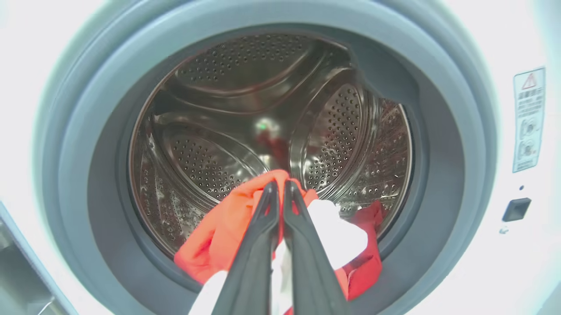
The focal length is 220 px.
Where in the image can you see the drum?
(211, 161)

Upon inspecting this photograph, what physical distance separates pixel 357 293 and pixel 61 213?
285 mm

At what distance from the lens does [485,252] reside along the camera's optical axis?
0.177m

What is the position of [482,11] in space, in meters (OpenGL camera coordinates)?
(0.103, 0.072, -0.101)

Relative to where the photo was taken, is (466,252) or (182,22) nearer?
(182,22)

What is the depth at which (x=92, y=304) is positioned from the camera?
0.174 metres

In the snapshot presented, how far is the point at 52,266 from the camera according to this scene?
155 millimetres

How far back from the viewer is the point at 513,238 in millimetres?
172

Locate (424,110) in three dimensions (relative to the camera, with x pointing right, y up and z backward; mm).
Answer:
(97, 29, -141)

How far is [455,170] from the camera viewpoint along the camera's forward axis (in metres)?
0.153

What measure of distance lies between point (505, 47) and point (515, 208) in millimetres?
130

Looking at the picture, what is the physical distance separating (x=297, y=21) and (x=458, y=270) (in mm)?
242

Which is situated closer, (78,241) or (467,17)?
(467,17)

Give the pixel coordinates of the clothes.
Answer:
[228, 227]

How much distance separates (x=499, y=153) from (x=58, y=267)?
1.092 feet

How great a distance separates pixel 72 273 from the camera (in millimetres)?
159

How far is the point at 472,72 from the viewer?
4.43 inches

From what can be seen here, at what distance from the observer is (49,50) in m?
0.099
